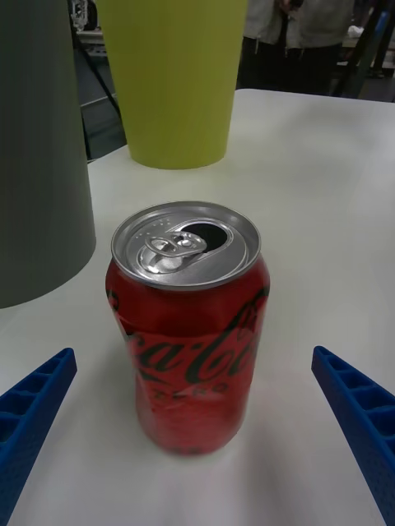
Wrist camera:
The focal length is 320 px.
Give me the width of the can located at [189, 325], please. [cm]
Approximately 5.4 cm.
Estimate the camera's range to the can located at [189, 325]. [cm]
Approximately 10.6 cm.
